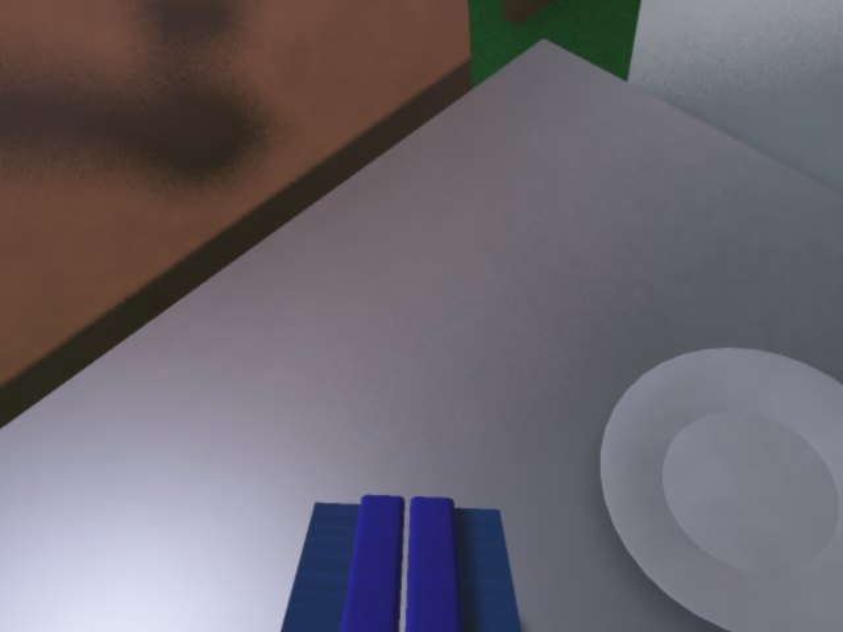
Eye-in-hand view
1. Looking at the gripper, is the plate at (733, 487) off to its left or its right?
Right.
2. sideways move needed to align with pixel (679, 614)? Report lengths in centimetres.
Right by 13.3 centimetres.
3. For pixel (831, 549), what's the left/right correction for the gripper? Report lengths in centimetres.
Right by 21.3 centimetres.
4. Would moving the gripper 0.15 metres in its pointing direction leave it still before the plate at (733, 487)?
Yes.
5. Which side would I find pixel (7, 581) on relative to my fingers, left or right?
Left.
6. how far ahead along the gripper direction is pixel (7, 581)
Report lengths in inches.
9.9 inches.
